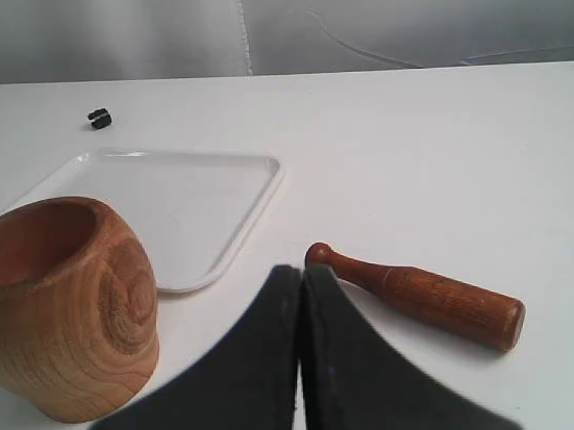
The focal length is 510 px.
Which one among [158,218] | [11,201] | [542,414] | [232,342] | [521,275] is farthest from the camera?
[11,201]

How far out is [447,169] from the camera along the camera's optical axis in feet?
1.556

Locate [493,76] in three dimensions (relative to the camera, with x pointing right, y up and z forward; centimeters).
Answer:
(25.2, 16.9, 61.9)

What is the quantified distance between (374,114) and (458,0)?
257 mm

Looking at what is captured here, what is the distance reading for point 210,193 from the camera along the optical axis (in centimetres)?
50.6

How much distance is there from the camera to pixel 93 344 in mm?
250

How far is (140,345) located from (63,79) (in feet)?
2.684

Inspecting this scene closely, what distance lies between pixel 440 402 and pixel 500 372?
26.8 cm

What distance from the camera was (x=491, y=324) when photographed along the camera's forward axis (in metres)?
0.297

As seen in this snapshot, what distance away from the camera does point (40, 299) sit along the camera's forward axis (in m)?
0.232

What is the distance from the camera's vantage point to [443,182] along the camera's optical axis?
0.459 meters

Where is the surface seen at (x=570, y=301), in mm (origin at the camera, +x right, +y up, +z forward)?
(181, -55, 333)

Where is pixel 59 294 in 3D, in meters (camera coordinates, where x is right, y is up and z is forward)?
(-0.101, -0.035, 0.234)

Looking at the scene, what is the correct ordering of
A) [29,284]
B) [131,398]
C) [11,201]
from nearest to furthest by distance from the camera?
[29,284]
[131,398]
[11,201]

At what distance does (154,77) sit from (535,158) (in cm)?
65.8

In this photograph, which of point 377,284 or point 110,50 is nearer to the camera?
point 377,284

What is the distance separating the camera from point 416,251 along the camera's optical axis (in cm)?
39.3

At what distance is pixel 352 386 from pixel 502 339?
26.0 centimetres

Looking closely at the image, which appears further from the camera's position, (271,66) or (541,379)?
(271,66)

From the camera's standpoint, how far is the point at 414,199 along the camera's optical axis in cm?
44.6

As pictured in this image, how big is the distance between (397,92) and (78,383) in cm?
49.6

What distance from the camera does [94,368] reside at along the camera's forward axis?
0.849ft

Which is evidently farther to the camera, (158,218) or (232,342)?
(158,218)
